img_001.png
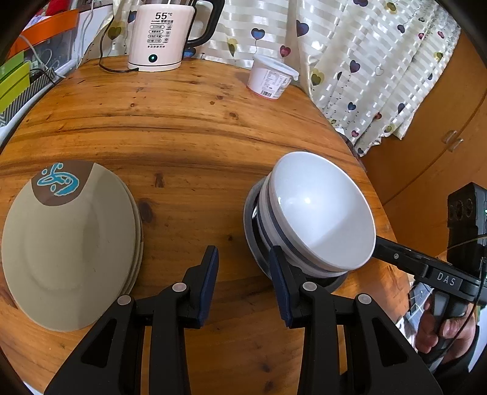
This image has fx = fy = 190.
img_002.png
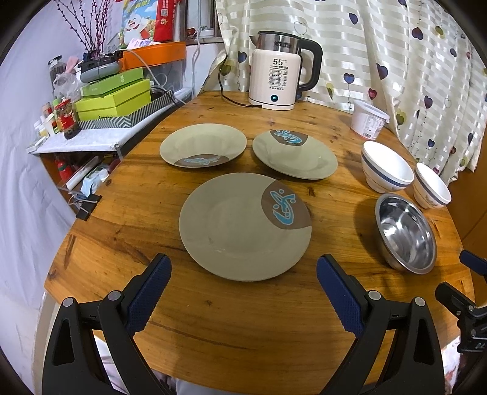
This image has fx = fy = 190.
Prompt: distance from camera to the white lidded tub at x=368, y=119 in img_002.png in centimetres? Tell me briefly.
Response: It's 37.9 centimeters away.

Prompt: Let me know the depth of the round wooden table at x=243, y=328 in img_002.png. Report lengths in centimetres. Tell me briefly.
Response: 14.1 centimeters or so.

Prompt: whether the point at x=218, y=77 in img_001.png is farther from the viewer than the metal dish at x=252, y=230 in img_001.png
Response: yep

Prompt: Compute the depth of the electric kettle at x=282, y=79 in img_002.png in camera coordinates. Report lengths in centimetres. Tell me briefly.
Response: The electric kettle at x=282, y=79 in img_002.png sits about 41.5 centimeters away.

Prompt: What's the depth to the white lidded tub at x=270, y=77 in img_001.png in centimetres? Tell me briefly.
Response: The camera is 34.3 centimeters from the white lidded tub at x=270, y=77 in img_001.png.

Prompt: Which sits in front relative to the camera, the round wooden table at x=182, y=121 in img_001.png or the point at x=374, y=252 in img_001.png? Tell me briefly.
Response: That would be the point at x=374, y=252 in img_001.png.

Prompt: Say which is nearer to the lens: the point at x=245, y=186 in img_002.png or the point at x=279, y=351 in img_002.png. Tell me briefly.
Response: Going with the point at x=279, y=351 in img_002.png.

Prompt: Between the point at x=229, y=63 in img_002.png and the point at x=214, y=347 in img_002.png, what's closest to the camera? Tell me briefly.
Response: It looks like the point at x=214, y=347 in img_002.png is nearer.

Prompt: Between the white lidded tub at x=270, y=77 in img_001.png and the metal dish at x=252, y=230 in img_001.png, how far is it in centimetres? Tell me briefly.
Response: Just about 36.6 centimeters.

